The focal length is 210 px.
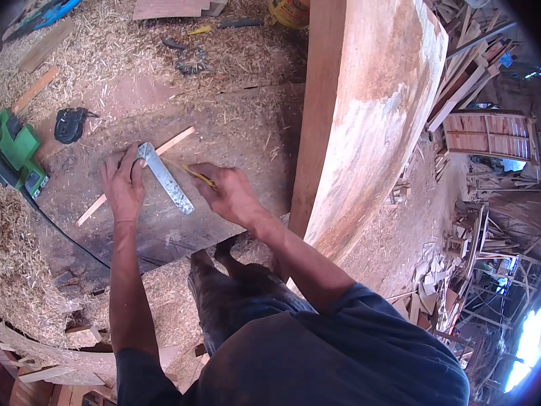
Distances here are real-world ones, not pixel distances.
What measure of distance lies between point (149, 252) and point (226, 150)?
317 mm

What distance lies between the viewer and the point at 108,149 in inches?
13.85

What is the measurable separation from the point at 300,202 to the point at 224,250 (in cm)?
88.1

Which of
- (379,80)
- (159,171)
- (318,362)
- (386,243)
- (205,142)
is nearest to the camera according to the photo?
(318,362)

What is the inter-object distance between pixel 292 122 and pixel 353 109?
24.7 cm

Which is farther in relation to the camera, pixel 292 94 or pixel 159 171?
pixel 292 94

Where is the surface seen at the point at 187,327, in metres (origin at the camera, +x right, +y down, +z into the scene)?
(-0.590, 0.899, 1.217)

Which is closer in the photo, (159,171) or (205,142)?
(159,171)

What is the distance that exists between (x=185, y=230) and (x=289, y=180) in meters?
0.303

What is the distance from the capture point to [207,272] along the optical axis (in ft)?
2.601

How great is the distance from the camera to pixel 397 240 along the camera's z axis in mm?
2081

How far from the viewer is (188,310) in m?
1.210

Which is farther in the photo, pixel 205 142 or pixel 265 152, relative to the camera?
pixel 265 152

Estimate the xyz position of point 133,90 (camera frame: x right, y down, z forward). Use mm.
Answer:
(-317, -272, 358)

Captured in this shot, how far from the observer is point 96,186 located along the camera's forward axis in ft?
1.145

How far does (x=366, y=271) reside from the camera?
6.360 ft

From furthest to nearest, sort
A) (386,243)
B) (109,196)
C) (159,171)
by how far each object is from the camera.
(386,243), (159,171), (109,196)

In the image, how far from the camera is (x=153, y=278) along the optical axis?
1.004 metres

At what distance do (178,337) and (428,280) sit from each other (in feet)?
11.957

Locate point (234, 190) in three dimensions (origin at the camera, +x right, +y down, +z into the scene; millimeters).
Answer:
(-58, -20, 334)

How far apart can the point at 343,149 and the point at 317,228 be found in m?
0.252

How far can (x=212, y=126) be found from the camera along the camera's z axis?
450 millimetres

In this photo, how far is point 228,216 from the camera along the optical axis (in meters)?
0.341
